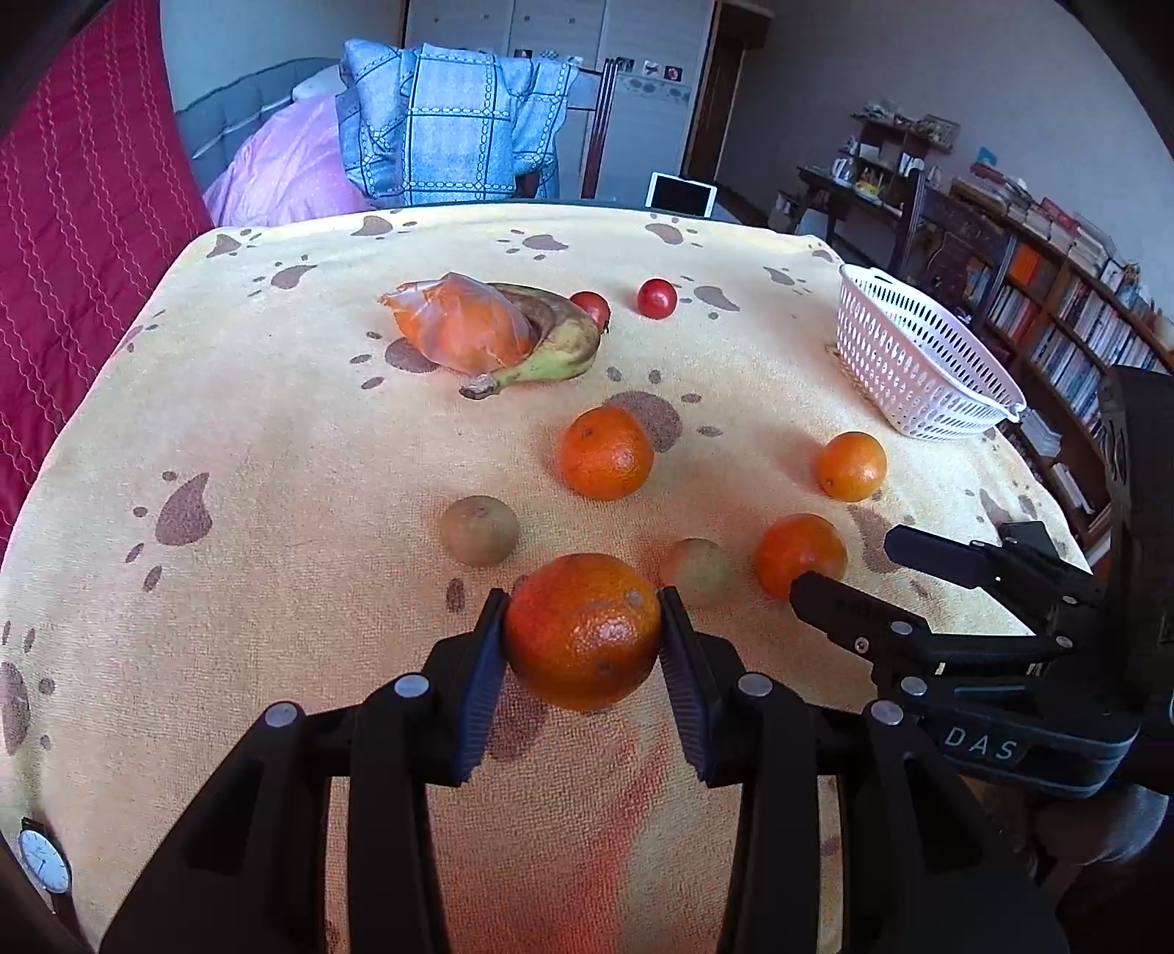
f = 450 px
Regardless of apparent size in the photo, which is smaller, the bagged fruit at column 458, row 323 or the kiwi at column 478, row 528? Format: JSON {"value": "kiwi"}
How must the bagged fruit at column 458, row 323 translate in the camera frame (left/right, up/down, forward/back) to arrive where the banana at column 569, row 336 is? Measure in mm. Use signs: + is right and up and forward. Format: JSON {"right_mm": 53, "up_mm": -3, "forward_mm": 18}
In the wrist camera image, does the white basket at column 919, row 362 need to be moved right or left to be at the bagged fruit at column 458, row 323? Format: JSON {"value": "left"}
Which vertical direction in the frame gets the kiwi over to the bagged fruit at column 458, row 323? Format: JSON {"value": "up"}
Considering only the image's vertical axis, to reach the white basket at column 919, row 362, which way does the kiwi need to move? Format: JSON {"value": "up"}
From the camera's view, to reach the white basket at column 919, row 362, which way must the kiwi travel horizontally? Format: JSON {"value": "right"}
